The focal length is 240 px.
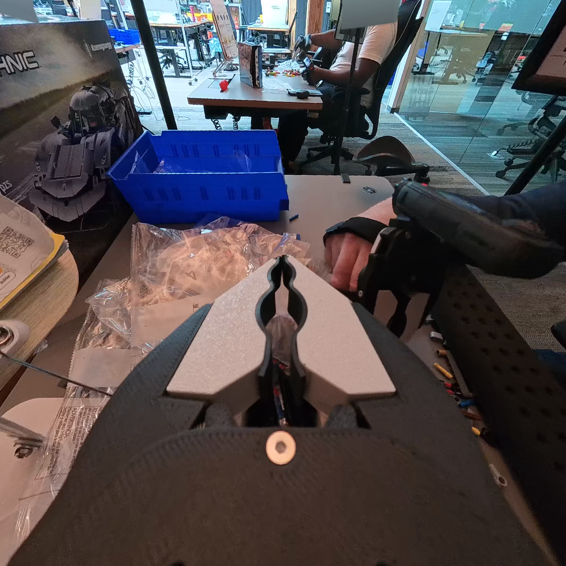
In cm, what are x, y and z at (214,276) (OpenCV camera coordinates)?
(-10.1, -0.9, 35.3)

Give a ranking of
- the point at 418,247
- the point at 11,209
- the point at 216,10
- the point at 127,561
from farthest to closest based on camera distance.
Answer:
the point at 216,10, the point at 418,247, the point at 11,209, the point at 127,561

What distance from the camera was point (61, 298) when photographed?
14.7 centimetres

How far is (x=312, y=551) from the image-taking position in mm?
37

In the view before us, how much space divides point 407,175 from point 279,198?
7.560 ft

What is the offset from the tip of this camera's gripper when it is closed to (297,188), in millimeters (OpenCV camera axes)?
(34, -209, 416)

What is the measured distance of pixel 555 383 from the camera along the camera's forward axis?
0.258 metres

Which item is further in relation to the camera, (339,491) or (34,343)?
(34,343)

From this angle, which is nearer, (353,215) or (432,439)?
(432,439)

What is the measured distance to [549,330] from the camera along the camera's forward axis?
45.52 inches

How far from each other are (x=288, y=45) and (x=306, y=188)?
5.838 metres

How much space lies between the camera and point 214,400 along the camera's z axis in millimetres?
62

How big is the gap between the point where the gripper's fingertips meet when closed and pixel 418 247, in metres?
0.133

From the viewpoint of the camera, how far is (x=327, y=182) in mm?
592

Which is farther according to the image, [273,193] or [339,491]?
[273,193]

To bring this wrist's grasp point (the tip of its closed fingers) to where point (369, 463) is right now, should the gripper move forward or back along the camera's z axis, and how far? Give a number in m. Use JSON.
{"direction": "back", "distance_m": 0.105}

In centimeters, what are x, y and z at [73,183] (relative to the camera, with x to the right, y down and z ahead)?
(-30.2, -14.4, 34.3)

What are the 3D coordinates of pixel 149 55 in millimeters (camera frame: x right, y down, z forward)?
(-594, -1008, 1053)

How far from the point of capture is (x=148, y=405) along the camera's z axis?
0.198ft

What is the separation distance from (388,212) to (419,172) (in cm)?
35.8

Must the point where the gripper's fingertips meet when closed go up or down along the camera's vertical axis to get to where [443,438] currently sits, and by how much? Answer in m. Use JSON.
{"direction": "down", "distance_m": 0.051}

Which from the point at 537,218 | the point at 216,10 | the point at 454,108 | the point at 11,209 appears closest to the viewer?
the point at 11,209

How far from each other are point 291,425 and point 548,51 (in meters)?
0.797

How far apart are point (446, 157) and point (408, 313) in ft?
10.421

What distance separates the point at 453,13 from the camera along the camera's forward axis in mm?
2932

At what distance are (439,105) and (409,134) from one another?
3.823 ft

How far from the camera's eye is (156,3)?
146.64 inches
